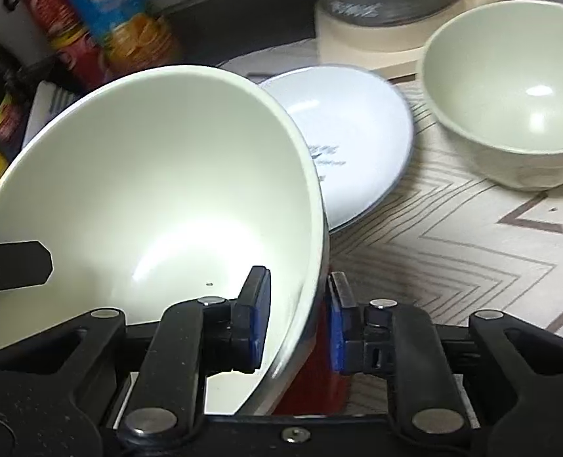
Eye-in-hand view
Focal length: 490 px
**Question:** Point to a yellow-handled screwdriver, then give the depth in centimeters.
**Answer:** Yellow-handled screwdriver not found.

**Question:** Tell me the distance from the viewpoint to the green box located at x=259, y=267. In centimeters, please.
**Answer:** Green box not visible.

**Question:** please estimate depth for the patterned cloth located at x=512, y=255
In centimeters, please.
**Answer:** 28.9 centimeters.

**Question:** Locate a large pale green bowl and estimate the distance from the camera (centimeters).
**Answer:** x=151, y=176, 19.6 centimeters

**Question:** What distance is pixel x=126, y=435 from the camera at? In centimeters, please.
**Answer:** 5.6 centimeters.

